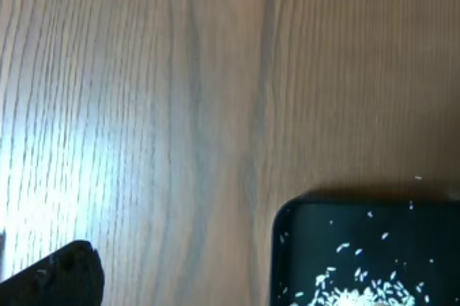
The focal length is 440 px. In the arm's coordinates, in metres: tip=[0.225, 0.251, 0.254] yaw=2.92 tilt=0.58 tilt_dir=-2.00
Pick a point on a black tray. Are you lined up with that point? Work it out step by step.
Black tray: at (434, 229)
Where the gripper would land: (234, 184)
Error right in the picture ≈ 0.168 m
Error up in the picture ≈ -0.036 m
Picture right, in the arm's axes = (cos(yaw), sin(yaw)) = (cos(2.92), sin(2.92)) = (-0.976, 0.220)
Picture up, in the arm's axes = (-sin(yaw), cos(yaw)) = (-0.220, -0.976)
Move = error right × picture right + error up × picture up = 0.168 × (-0.976, 0.220) + (-0.036) × (-0.220, -0.976) = (-0.156, 0.072) m
Target = tip + move = (0.225, 0.251) + (-0.156, 0.072) = (0.069, 0.323) m
Distance to move = √((-0.156)² + 0.072²) = 0.172 m
Lined up (within 0.02 m)? 0.172 ≥ 0.02, so no
